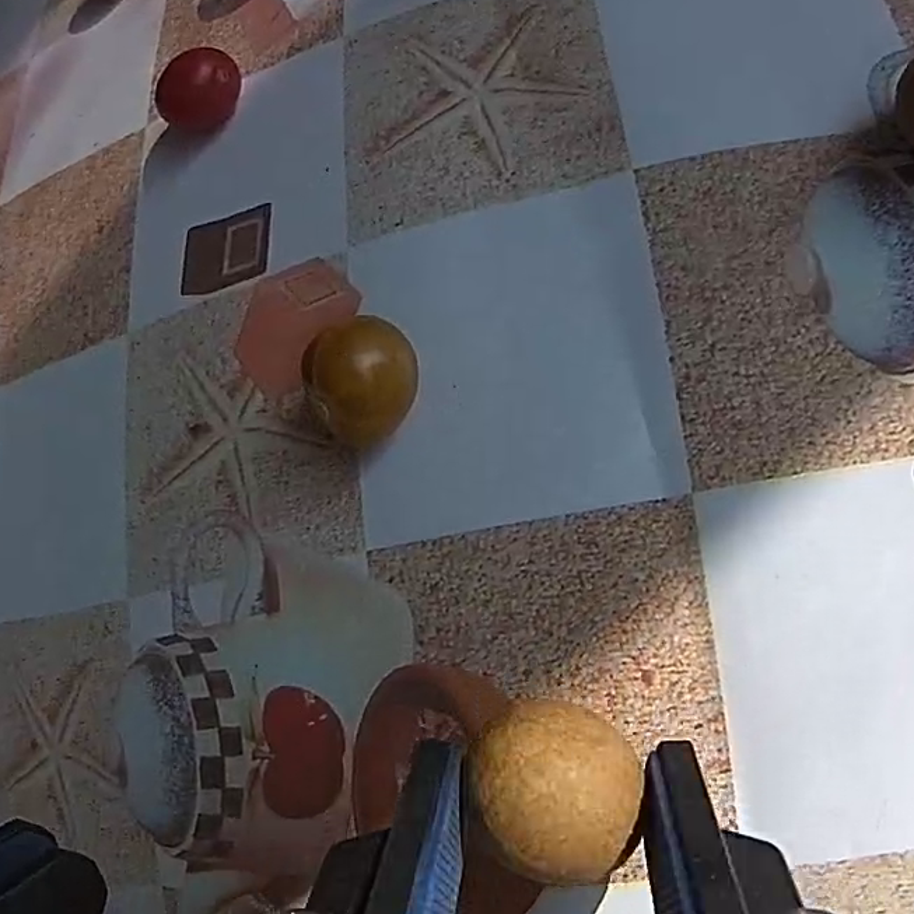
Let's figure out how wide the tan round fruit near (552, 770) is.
22 mm
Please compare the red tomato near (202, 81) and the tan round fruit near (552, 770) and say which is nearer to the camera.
The tan round fruit
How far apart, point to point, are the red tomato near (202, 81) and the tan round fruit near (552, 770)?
179 mm
